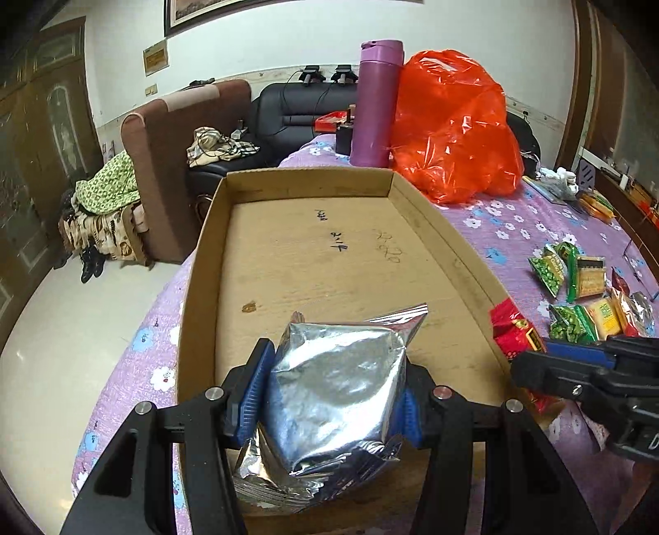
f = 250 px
Tell me the distance from the viewpoint to the surface at <264, 324>. No need to be exact. Answer in a sentence.
Looking through the camera, the surface at <264, 324> is about 6 inches away.
Need the farther of the shallow cardboard tray located at <449, 239> and the purple bottle located at <375, 103> from the camera. Answer in a sentence.
Between the purple bottle located at <375, 103> and the shallow cardboard tray located at <449, 239>, the one that lies farther from the camera is the purple bottle.
How much farther away does the surface at <505, 119> sit than the silver foil snack bag located at <338, 387>? No need to be exact. Answer in a sentence.
Depth-wise, the surface at <505, 119> exceeds the silver foil snack bag located at <338, 387> by 6 inches.
Between the shallow cardboard tray located at <449, 239> and the purple bottle located at <375, 103>, how far is it? No need to be exact. Answer in a sentence.
The purple bottle located at <375, 103> and the shallow cardboard tray located at <449, 239> are 9 inches apart.
Tell me if the orange plastic bag located at <457, 128> is nearer to the camera than 8 inches. True or false?
false
For this photo, is the surface at <196, 101> or the surface at <158, 312> closer to the camera? Answer in a sentence.
Comparing how far the surface at <196, 101> and the surface at <158, 312> are from the camera, the nearer is the surface at <158, 312>.
